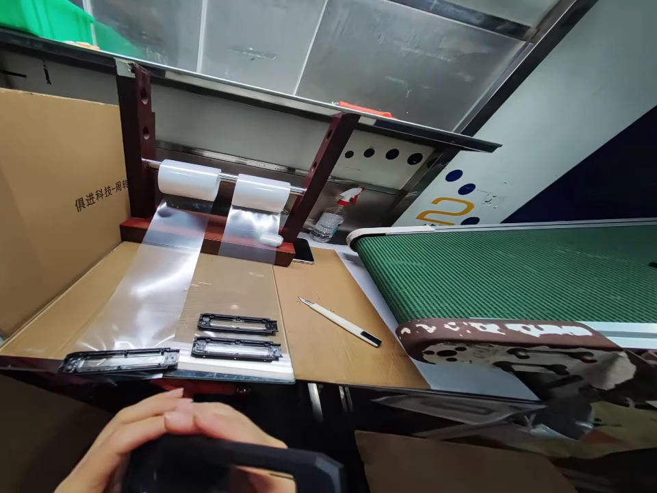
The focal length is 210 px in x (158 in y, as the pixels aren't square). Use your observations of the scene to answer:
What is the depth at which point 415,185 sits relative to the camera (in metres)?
0.733

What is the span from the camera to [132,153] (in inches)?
11.67

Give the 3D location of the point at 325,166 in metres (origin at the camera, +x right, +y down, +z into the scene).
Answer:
(-0.005, -0.200, 0.420)

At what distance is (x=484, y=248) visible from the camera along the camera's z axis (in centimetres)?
58.7

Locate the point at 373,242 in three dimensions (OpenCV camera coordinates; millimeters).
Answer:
(102, -12, 597)

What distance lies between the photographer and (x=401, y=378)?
37.4 cm

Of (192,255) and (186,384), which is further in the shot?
(192,255)

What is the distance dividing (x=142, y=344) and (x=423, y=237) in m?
0.637

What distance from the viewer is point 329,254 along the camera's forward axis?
0.675 meters

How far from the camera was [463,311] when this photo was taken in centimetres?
39.6

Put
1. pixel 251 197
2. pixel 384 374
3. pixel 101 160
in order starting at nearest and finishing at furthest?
pixel 101 160, pixel 384 374, pixel 251 197

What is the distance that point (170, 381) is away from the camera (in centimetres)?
22.5

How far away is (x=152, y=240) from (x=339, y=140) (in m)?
0.427

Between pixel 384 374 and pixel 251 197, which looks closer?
pixel 384 374

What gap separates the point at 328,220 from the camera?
0.714 meters

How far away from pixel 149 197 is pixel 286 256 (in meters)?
0.373

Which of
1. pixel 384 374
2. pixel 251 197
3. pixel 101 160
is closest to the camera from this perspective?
pixel 101 160

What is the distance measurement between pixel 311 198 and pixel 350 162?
28.4 centimetres

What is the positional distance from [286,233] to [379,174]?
380mm

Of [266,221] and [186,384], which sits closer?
[186,384]

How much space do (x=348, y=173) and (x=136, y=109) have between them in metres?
0.549

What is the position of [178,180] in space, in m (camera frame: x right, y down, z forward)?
(-0.280, -0.173, 0.344)

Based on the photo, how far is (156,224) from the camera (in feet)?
1.131
